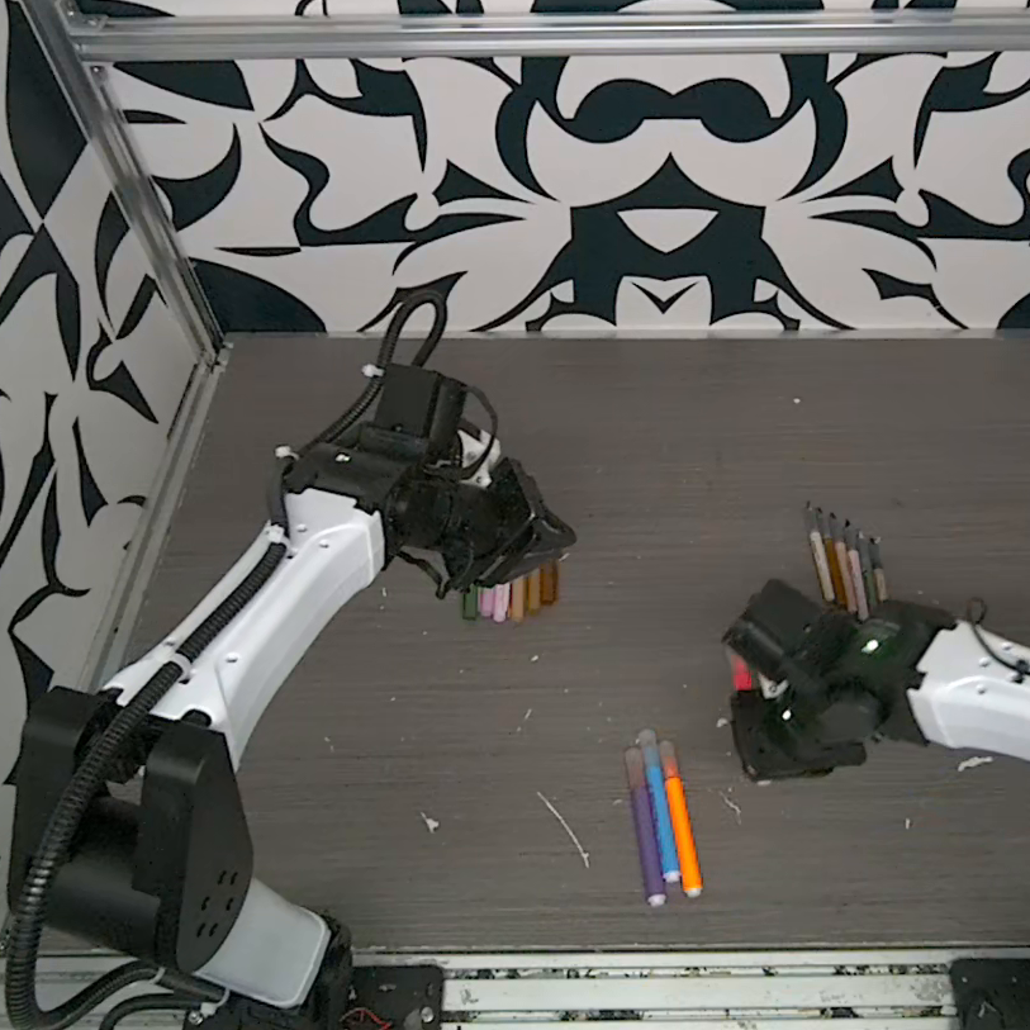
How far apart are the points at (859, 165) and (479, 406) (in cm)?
60.9
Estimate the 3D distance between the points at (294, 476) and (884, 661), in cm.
38.7
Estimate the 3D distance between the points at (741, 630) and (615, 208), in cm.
62.0
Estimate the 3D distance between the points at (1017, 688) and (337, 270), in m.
0.94
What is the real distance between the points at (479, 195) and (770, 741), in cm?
68.8
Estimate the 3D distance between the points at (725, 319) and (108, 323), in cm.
73.3
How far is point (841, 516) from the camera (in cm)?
105.6
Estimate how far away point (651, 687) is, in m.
0.93
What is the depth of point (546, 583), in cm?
99.2
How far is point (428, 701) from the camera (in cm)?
92.8
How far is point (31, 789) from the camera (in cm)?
44.0
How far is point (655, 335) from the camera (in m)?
1.26
